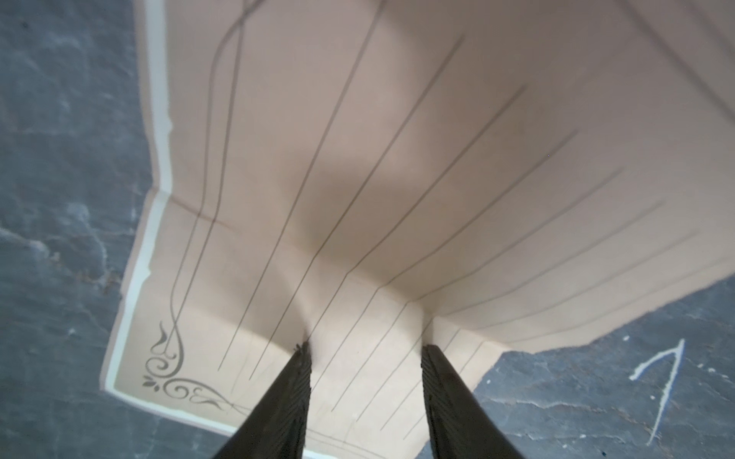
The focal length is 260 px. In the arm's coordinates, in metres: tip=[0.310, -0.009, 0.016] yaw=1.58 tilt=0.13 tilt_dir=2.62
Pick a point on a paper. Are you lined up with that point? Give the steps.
Paper: pixel (333, 148)
Spot straight below the gripper: (366, 358)
Offset right in the image ≈ -0.009 m
Offset up in the image ≈ 0.073 m
Image right, in the arm's axes = (cos(yaw), sin(yaw)) = (cos(1.58), sin(1.58)) = (-0.009, 1.000)
Image up, in the arm's axes = (-sin(yaw), cos(yaw)) = (-1.000, -0.009)
Move = offset right × image right + offset up × image up = -0.009 × (-0.009, 1.000) + 0.073 × (-1.000, -0.009) = (-0.073, -0.010) m
New position = tip + move = (0.310, -0.009) + (-0.073, -0.010) = (0.237, -0.019) m
Length of the move = √((-0.073)² + (-0.010)²) = 0.074 m
Lined up (within 0.02 m)? 0.074 ≥ 0.02, so no
